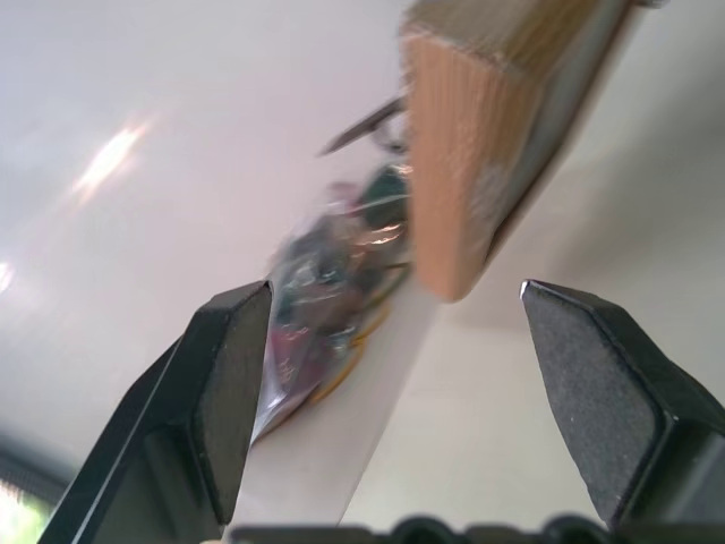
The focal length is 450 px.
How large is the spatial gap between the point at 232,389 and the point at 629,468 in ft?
0.212

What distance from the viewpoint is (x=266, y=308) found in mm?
100

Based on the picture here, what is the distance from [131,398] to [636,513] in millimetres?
78

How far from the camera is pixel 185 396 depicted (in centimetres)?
6.4

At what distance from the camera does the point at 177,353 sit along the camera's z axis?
2.76 inches

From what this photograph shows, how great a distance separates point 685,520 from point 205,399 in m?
0.070

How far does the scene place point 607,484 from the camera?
7.3 centimetres

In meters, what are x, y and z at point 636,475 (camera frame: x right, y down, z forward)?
(0.042, 0.031, 0.067)

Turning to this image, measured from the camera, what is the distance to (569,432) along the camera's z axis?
0.086 metres

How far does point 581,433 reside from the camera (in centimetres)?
8.1

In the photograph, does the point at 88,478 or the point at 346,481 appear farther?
the point at 346,481

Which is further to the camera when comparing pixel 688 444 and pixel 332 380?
pixel 332 380

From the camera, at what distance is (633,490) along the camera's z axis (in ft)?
0.222

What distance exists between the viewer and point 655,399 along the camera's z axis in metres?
0.064

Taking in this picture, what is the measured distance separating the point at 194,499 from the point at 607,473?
2.62 inches

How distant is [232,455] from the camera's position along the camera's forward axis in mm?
75

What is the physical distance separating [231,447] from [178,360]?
0.018 metres

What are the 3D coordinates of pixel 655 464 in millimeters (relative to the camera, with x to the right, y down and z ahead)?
(43, 28, 64)

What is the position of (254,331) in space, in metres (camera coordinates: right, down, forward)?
(-0.022, 0.012, 0.090)

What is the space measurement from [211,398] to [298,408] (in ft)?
1.031
